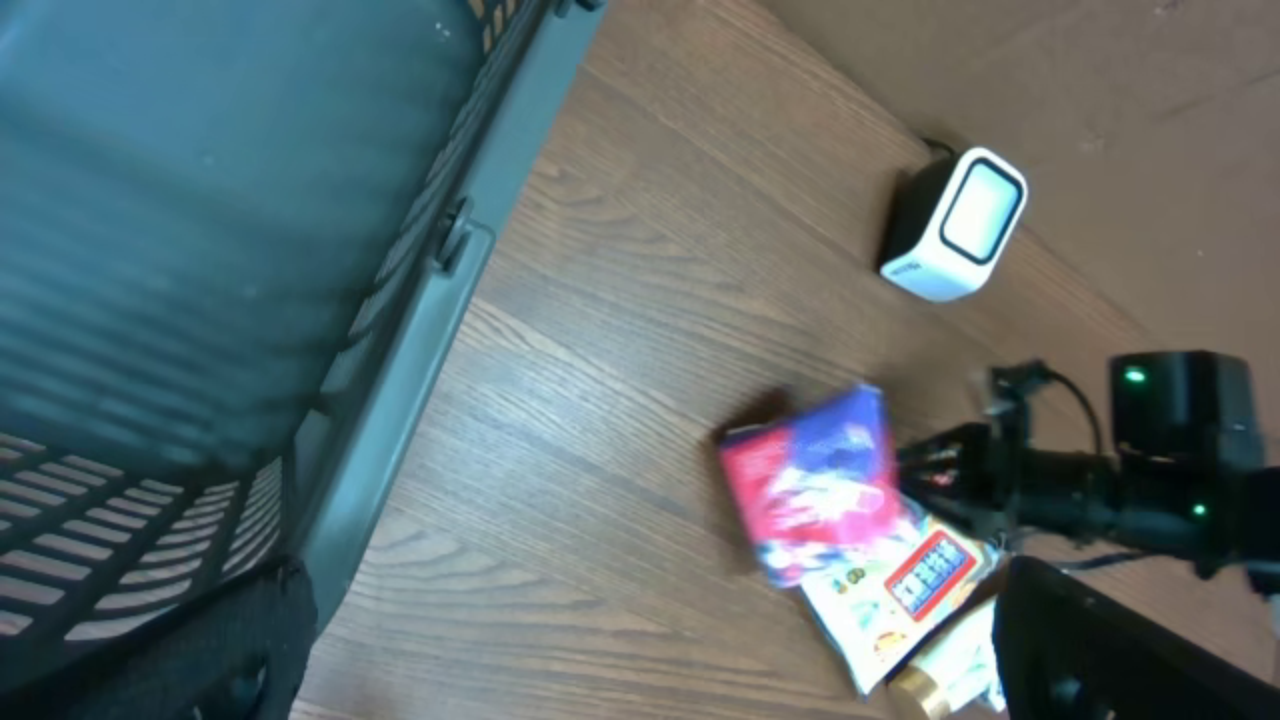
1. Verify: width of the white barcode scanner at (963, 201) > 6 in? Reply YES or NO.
NO.
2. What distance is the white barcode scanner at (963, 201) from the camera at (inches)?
About 22.6 in.
